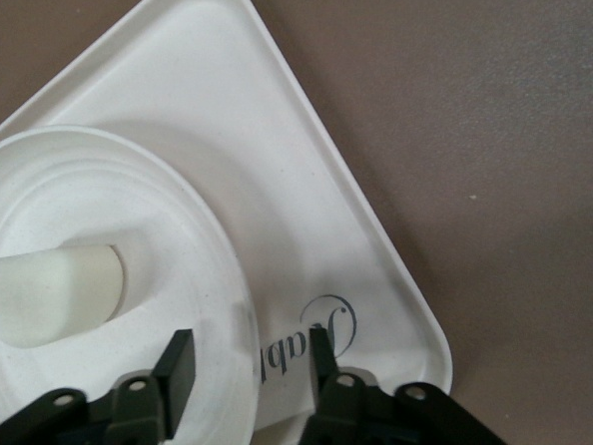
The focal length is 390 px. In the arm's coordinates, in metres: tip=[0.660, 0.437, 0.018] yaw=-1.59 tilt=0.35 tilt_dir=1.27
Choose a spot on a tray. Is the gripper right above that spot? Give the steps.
Tray: at (188, 78)
Where the gripper would land: (254, 343)
Gap right in the image ≈ -0.033 m
Gap up in the image ≈ 0.120 m
Image right, in the arm's axes = (cos(yaw), sin(yaw)) = (cos(-1.59), sin(-1.59)) = (-0.019, -1.000)
Image up, in the arm's axes = (-sin(yaw), cos(yaw)) = (1.000, -0.019)
Move = gap right · image right + gap up · image up = -0.033 · (-0.019, -1.000) + 0.120 · (1.000, -0.019) = (0.121, 0.031) m
Goal = tip + move = (0.660, 0.437) + (0.121, 0.031) = (0.781, 0.468) m
Length of the move = √(0.121² + 0.031²) = 0.125 m
Lined up (within 0.02 m)? 0.125 ≥ 0.02, so no
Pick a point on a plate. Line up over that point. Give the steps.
Plate: at (57, 186)
Where the gripper would land: (254, 343)
Gap right in the image ≈ -0.104 m
Gap up in the image ≈ 0.071 m
Image right, in the arm's axes = (cos(yaw), sin(yaw)) = (cos(-1.59), sin(-1.59)) = (-0.019, -1.000)
Image up, in the arm's axes = (-sin(yaw), cos(yaw)) = (1.000, -0.019)
Move = gap right · image right + gap up · image up = -0.104 · (-0.019, -1.000) + 0.071 · (1.000, -0.019) = (0.073, 0.103) m
Goal = tip + move = (0.660, 0.437) + (0.073, 0.103) = (0.733, 0.540) m
Length of the move = √(0.073² + 0.103²) = 0.126 m
Lined up before moving (within 0.02 m)? 0.126 ≥ 0.02, so no
